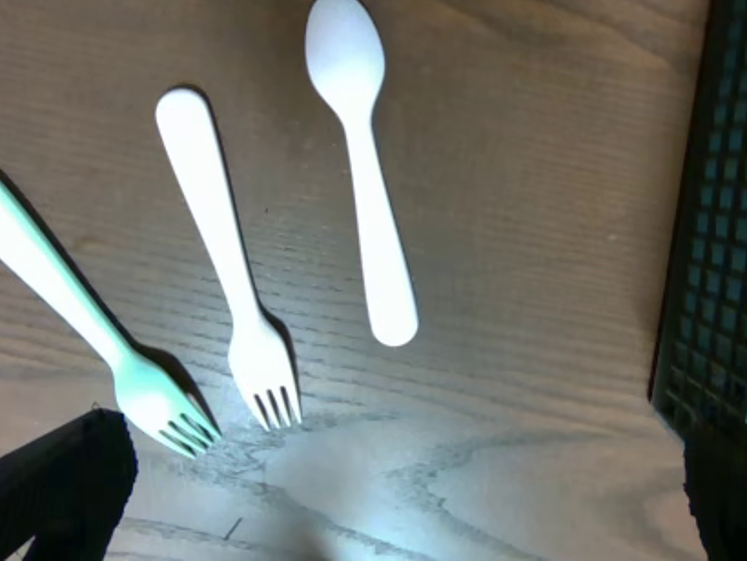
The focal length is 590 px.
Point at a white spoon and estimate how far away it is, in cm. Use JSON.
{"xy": [345, 50], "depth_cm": 25.7}
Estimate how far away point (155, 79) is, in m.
0.255
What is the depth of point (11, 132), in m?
0.251
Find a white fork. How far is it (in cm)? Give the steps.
Pixel: (259, 357)
Edge pixels: (171, 90), (280, 424)
Size in the image = √((280 − 171)² + (424 − 90)²) = 351 px
Physical size ≈ 16.0 cm
Depth = focal length × physical size / size in the image = 590 × 16.0 / 351 = 26.9 cm
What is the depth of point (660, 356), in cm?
29.1
